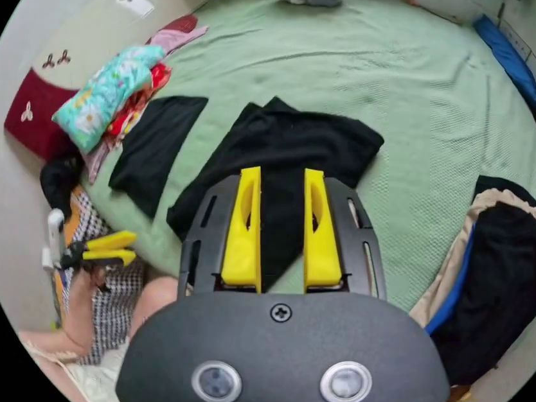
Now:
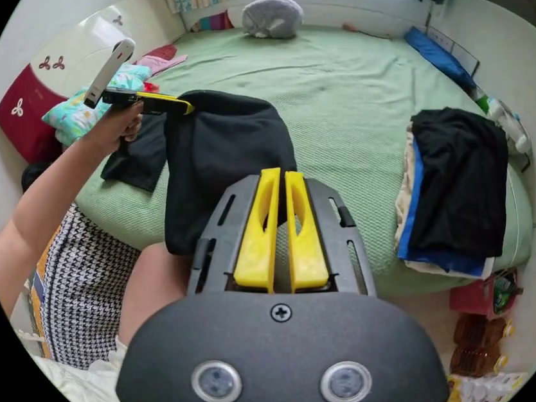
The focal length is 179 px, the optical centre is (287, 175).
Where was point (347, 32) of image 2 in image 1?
[407, 6]
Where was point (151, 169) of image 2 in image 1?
[151, 192]
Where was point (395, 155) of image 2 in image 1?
[439, 239]
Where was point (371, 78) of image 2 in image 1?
[436, 88]
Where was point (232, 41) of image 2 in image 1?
[261, 8]
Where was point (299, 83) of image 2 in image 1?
[337, 84]
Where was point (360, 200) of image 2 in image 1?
hidden
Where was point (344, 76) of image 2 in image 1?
[401, 78]
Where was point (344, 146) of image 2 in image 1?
[376, 216]
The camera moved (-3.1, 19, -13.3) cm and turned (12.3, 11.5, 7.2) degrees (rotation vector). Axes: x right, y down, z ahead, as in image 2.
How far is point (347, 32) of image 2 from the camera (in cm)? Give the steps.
In image 1: (407, 6)
Lens distortion: too large to triangulate
Estimated depth: about 105.5 cm
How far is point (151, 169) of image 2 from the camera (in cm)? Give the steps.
In image 1: (151, 192)
Lens distortion: too large to triangulate
Estimated depth: about 41.4 cm
